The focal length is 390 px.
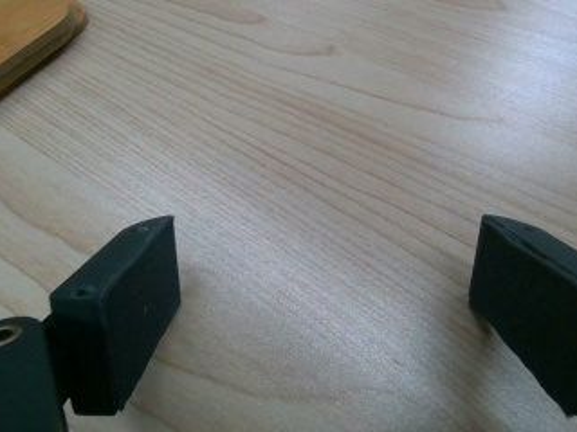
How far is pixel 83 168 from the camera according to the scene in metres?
0.12

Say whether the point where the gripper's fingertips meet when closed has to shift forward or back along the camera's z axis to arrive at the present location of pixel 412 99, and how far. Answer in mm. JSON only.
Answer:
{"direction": "forward", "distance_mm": 22}

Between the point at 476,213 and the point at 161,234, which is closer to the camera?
the point at 161,234

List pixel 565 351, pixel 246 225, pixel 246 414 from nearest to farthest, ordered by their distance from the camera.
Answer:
pixel 565 351
pixel 246 414
pixel 246 225

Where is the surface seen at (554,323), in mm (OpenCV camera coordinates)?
(46, 18, 66)

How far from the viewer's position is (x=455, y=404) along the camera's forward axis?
89 mm

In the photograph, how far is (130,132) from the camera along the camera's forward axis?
0.13m

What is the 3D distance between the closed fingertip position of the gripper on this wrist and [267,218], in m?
0.02

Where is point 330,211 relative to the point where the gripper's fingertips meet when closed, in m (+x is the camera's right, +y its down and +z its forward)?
(0.002, -0.008, 0.001)

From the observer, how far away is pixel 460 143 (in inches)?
4.92

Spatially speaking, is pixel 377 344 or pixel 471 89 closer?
pixel 377 344

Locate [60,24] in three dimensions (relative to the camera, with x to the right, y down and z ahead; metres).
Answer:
(-0.084, -0.071, 0.144)

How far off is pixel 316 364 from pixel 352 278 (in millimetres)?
24

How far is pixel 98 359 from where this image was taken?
6.0 centimetres

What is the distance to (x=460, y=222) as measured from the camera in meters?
0.11

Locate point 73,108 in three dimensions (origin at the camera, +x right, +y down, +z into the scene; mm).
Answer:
(-74, -37, 135)

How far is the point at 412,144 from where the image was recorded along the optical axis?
0.12m

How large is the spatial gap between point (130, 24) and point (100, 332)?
0.461 feet

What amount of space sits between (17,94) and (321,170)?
0.11 m

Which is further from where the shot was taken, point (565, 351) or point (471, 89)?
point (471, 89)

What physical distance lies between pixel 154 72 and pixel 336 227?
90 millimetres

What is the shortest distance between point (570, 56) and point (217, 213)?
14.2 centimetres

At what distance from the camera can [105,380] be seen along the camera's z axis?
61 mm

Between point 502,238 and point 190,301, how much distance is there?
74 millimetres

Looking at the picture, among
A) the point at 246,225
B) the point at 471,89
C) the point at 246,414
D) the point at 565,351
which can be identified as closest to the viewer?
the point at 565,351

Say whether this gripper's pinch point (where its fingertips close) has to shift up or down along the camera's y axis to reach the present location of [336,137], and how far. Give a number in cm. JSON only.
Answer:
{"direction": "up", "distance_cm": 3.2}

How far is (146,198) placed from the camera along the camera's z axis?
0.12 m
